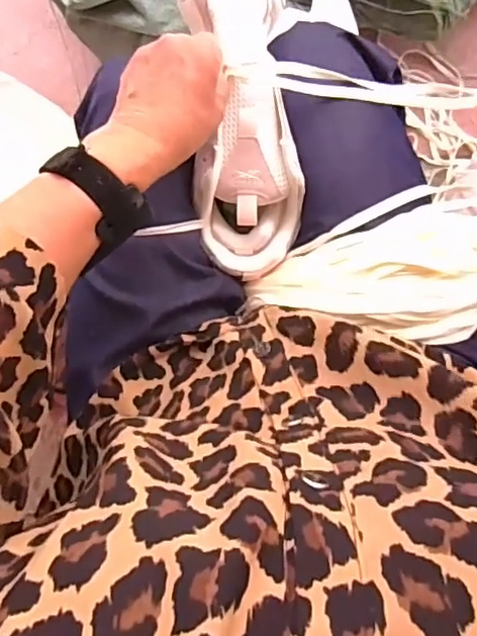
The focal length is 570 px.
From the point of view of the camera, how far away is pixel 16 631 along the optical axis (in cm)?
19.7

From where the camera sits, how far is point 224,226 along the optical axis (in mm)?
476

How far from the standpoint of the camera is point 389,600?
195 millimetres

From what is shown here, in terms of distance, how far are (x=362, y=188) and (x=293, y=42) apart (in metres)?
0.146

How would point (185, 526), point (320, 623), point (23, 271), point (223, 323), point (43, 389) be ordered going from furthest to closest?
point (223, 323) → point (43, 389) → point (23, 271) → point (185, 526) → point (320, 623)

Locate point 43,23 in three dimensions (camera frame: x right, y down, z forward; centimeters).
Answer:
(-31.3, -47.2, 86.5)

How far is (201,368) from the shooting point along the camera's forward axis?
410mm

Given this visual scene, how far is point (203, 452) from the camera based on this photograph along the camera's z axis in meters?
0.302

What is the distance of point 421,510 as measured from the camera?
0.729ft

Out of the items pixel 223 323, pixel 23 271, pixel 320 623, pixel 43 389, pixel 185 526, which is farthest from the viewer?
pixel 223 323

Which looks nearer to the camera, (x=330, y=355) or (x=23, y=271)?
(x=23, y=271)

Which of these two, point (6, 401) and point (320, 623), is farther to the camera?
point (6, 401)

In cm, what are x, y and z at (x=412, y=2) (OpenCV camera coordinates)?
(21.0, -37.7, 63.5)

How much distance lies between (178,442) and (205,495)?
0.066 metres

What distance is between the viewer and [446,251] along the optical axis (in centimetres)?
43.7

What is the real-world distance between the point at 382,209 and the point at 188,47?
19.4 centimetres

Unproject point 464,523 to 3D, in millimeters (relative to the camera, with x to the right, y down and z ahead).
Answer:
(80, 71, 214)

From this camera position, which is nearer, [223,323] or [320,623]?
[320,623]

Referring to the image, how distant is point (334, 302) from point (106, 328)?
17.2cm

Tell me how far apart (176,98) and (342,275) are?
6.88 inches

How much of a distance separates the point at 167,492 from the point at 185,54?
0.253 m

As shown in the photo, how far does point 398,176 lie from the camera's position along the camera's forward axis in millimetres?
452

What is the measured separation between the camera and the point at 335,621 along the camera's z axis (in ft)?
0.622
